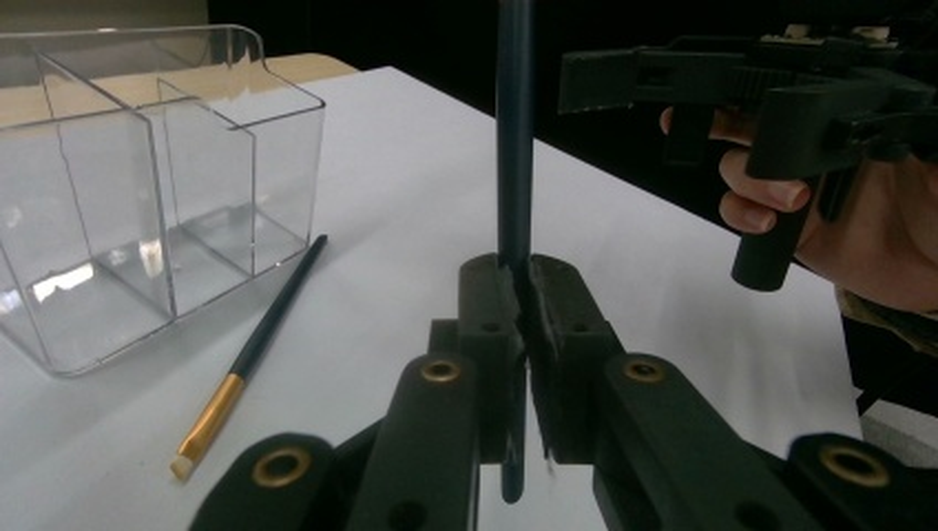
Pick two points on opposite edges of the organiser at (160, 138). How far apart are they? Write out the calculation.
Real size ≈ 12.3 cm
Edges: (162, 29), (162, 326)
Apparent size = 326 − 29 = 297 px
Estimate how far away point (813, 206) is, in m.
0.221
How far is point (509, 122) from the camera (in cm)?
8.8
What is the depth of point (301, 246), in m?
0.262
